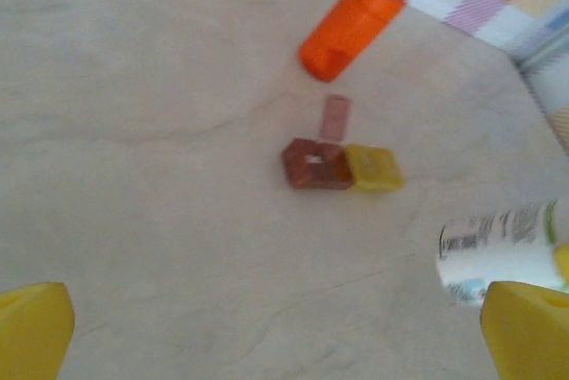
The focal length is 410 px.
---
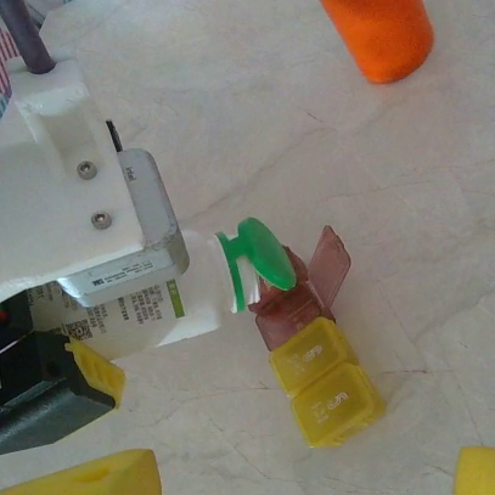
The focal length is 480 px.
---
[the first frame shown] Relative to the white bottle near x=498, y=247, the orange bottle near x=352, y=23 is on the left in the image.
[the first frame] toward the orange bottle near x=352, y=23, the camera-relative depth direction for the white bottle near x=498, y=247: farther
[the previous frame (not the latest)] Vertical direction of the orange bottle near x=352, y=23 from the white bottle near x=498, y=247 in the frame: up
